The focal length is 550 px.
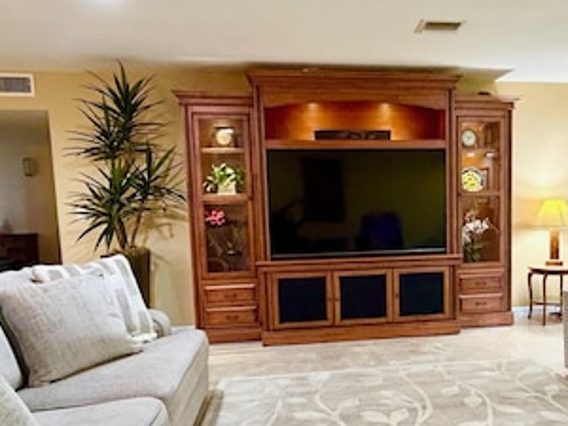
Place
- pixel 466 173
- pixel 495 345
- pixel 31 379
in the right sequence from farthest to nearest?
pixel 466 173, pixel 495 345, pixel 31 379

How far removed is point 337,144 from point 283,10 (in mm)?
1575

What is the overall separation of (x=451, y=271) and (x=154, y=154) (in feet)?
9.70

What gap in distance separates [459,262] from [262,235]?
1.83 meters

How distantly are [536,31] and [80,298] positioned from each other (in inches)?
134

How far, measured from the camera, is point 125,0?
3.51 meters

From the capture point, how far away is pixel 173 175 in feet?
17.7

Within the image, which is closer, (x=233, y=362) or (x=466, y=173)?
(x=233, y=362)

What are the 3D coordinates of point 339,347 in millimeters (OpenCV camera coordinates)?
(503, 1177, 4665)

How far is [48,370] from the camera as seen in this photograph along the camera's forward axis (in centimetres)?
266

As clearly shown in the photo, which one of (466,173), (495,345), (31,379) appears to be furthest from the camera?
(466,173)

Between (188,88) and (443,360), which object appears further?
(188,88)

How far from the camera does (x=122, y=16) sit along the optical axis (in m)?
3.79

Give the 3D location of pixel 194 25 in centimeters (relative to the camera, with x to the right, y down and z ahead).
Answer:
(-55, -123, 397)

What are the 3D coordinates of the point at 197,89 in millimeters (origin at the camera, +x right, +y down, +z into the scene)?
(-722, -1099, 5383)

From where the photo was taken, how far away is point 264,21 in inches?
151

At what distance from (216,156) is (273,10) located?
184cm

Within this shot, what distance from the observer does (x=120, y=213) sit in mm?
5205

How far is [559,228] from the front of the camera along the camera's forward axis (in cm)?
507

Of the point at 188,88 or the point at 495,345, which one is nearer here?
the point at 495,345

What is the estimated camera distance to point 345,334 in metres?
4.90

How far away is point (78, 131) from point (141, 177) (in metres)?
0.74

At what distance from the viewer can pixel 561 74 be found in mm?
5139
